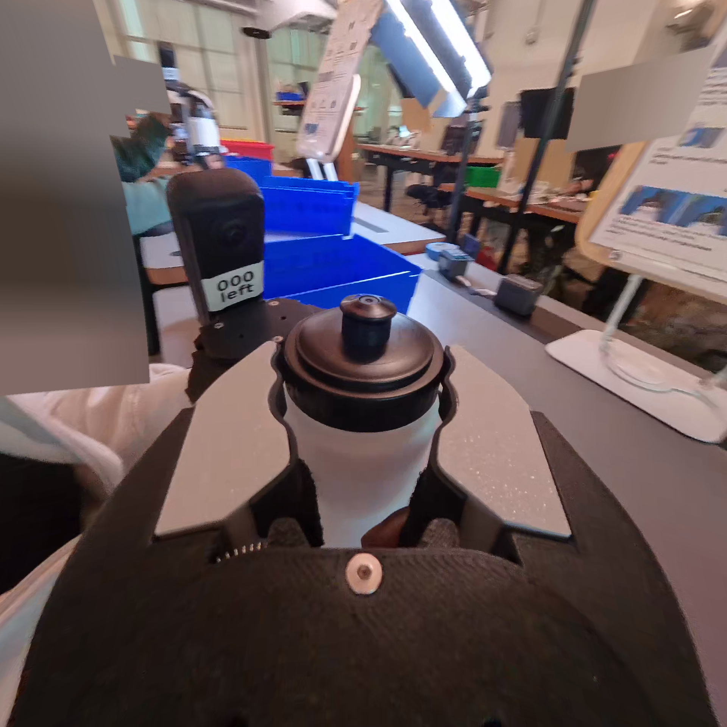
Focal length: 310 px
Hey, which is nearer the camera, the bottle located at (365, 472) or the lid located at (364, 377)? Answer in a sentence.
The nearer one is the lid.
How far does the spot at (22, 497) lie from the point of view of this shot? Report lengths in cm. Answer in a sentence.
That's 17.2 centimeters.
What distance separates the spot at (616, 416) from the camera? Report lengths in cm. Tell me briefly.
Looks like 40.2 centimeters.
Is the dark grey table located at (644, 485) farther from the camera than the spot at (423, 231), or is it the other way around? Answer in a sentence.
The spot at (423, 231) sits farther back.
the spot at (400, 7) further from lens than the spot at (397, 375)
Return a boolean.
True
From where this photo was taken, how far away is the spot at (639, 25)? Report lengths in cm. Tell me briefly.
325.3 centimeters, roughly.
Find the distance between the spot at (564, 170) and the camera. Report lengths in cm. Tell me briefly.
Roughly 164.6 centimeters.
